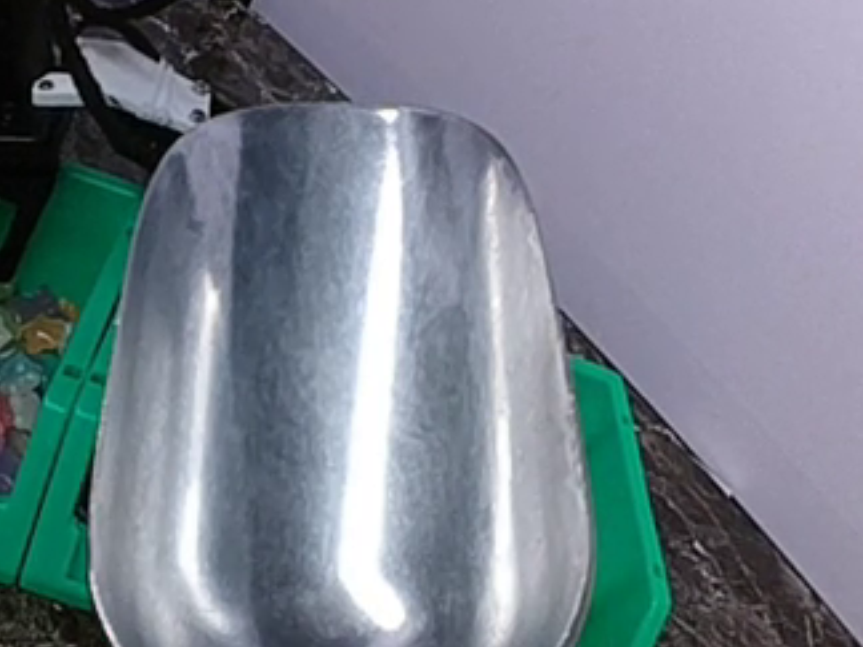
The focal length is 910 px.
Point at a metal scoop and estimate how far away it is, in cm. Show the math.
Position in the image: (339, 422)
Edges: (89, 547), (592, 547)
Size in pixels = 592 - 89 = 503 px
Real size ≈ 5.7 cm
Distance from the camera = focal length · real size / size in pixels = 910 · 5.7 / 503 = 10.3 cm
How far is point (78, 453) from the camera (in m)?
0.296
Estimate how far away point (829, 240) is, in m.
0.505
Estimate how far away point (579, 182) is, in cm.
63.1
